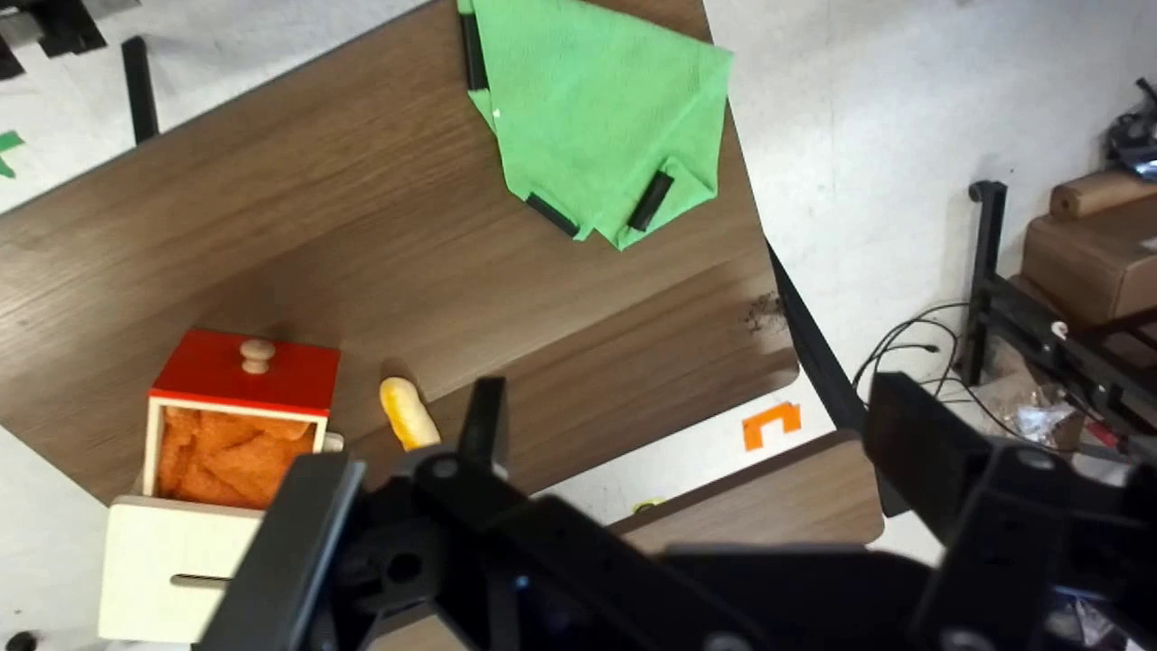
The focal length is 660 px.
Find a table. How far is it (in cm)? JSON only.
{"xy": [343, 272], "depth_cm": 51.3}
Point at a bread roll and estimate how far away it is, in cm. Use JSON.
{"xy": [410, 417], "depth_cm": 56.7}
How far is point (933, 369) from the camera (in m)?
1.720
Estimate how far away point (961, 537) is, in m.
0.090
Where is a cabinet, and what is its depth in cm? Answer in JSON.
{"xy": [171, 546], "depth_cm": 48.4}
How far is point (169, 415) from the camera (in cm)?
46.2
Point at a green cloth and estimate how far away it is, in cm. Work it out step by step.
Location: (606, 108)
Endpoints: (480, 112), (720, 139)
Size in pixels = sqrt((720 - 480)^2 + (139 - 112)^2) = 242 px
Physical size ≈ 17.3 cm
Depth = focal length * physical size / size in pixels = 660 * 17.3 / 242 = 47.2 cm
